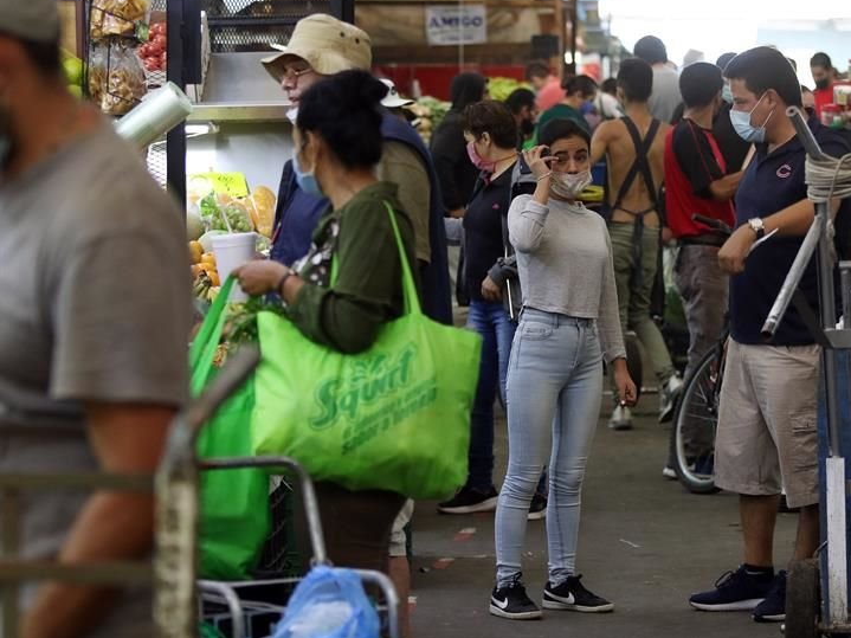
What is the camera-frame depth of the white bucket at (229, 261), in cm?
1162.0
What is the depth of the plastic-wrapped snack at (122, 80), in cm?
1167.9
